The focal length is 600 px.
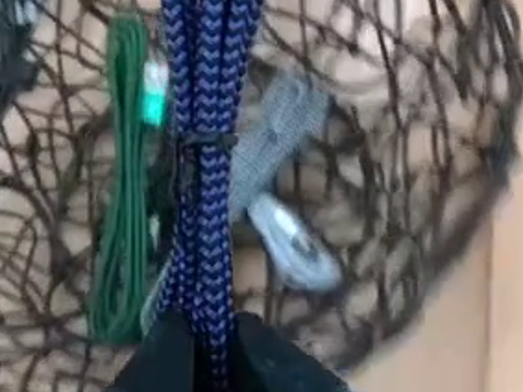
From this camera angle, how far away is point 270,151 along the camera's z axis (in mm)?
340

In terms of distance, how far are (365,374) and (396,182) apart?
112 millimetres

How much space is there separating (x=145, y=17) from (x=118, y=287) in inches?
8.87

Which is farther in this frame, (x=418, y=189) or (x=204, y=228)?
(x=418, y=189)

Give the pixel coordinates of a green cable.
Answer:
(118, 174)

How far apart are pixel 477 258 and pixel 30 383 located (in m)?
0.261

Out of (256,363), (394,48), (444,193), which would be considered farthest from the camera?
(394,48)

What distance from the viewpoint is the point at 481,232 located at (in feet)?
1.125

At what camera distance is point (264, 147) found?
0.341m

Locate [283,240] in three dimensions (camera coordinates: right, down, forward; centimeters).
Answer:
(1.1, 2.5, 32.7)

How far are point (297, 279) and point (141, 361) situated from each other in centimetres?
24.2

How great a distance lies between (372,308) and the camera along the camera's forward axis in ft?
1.078

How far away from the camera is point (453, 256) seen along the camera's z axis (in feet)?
1.106

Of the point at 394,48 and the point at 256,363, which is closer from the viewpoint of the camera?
the point at 256,363

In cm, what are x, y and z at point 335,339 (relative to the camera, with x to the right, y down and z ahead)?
(3.7, 7.5, 31.8)

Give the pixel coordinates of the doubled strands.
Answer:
(209, 293)

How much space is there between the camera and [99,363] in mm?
336

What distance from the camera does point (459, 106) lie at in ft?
1.253

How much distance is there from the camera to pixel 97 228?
0.373m
